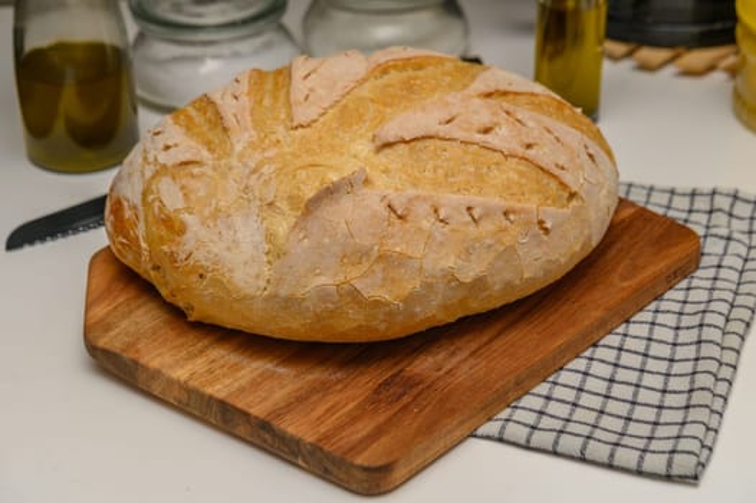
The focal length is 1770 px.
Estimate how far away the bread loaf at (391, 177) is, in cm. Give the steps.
Edge pixels: (105, 216), (617, 177)
Physical size ≈ 28.7 cm
Size in the image = √((617 - 105)² + (216 - 177)²) = 513 px
Distance from the camera = focal length × physical size / size in the image = 1770 × 28.7 / 513 = 99.0 cm
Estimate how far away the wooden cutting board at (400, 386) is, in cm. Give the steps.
Edge pixels: (84, 325), (697, 267)
Physical size ≈ 33.9 cm
Size in the image = √((697 - 84)² + (325 - 267)²) = 616 px
Distance from the camera = focal length × physical size / size in the image = 1770 × 33.9 / 616 = 97.4 cm
